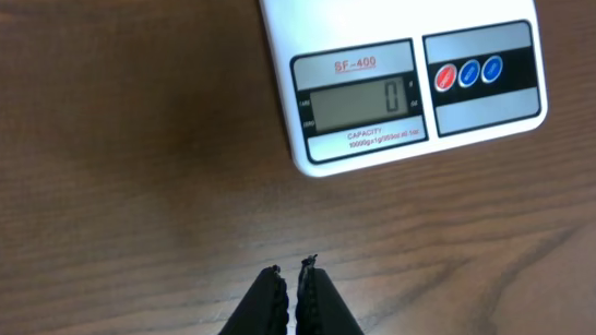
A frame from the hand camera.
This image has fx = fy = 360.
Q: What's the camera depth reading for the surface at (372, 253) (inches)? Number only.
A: 7.8
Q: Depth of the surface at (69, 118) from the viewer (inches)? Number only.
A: 7.0
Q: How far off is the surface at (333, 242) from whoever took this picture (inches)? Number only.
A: 7.7
